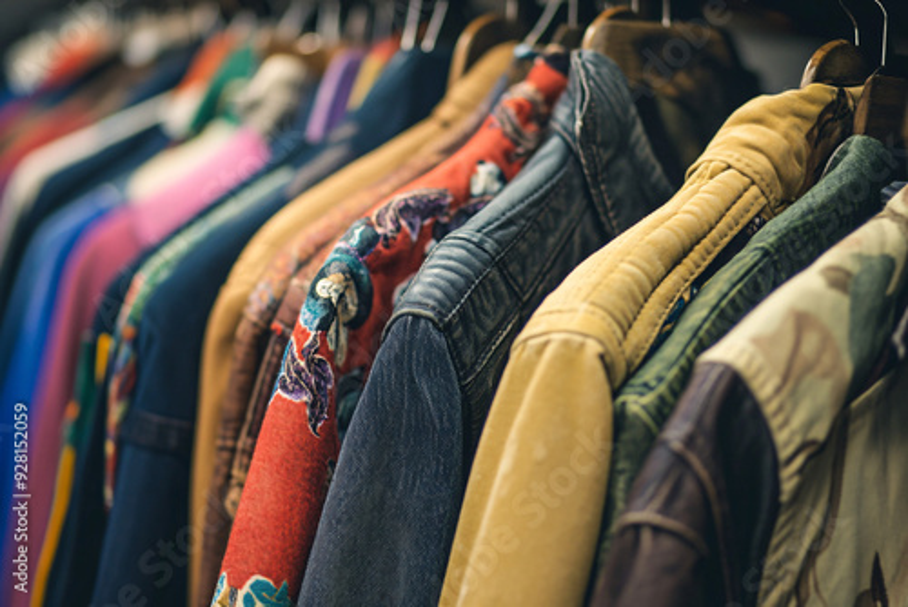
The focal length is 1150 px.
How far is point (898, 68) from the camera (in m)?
0.840
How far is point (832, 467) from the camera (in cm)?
70.7
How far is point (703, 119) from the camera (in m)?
0.941
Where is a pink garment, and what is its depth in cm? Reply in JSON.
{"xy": [93, 286], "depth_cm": 109.4}
